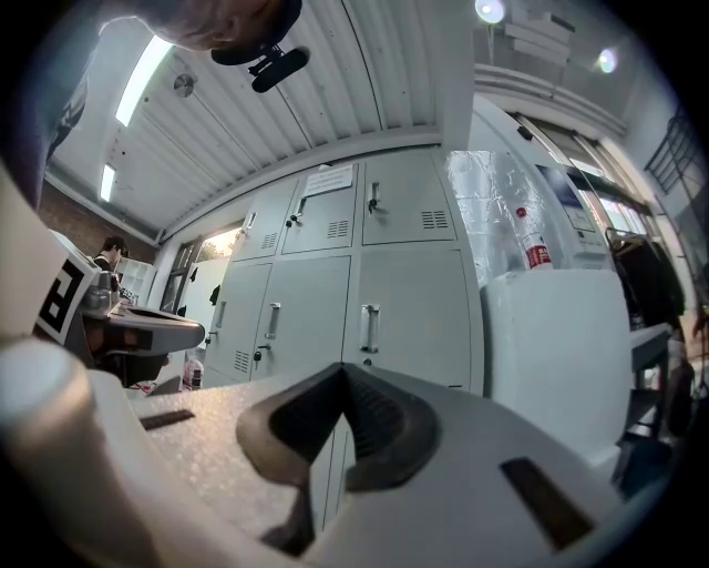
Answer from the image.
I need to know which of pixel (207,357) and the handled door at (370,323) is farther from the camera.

Pixel (207,357).

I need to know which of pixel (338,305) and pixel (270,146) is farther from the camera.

Pixel (270,146).

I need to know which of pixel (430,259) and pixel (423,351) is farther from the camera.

Pixel (430,259).

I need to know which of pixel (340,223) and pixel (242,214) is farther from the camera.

Pixel (242,214).

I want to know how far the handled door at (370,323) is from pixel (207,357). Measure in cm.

65.2 cm.

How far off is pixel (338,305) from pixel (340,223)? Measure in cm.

26.7 cm.

